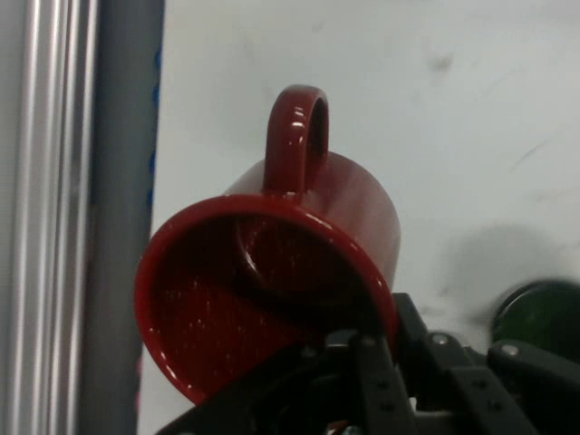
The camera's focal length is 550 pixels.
Question: i need the depth for the spot at 557,314
Answer: 433 millimeters

Question: What's the z-distance of the spot at 439,31 from the camera?
Answer: 471 millimeters

Question: Depth to the spot at 339,145, please.
Answer: 484 millimeters

